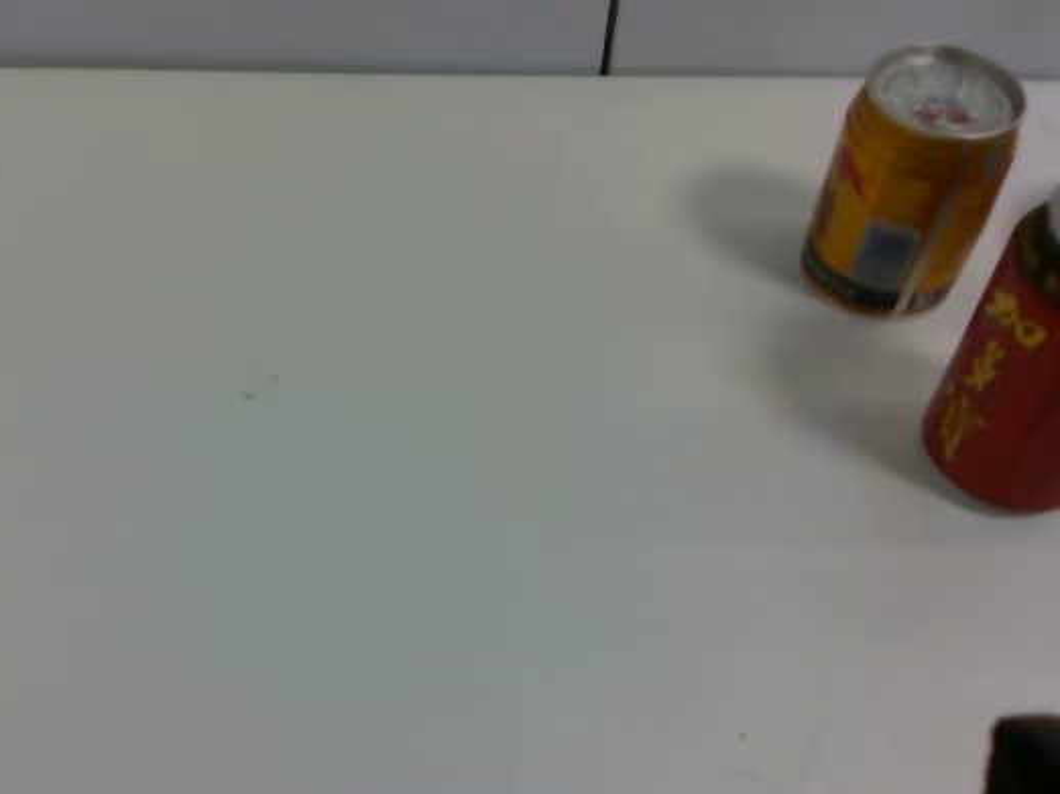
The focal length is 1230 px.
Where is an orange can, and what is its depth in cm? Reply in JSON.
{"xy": [908, 184], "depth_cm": 45.4}
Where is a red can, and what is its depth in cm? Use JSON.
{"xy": [999, 387], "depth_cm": 40.3}
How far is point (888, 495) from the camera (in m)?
0.441
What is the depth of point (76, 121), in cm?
57.6
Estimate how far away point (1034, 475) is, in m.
0.418
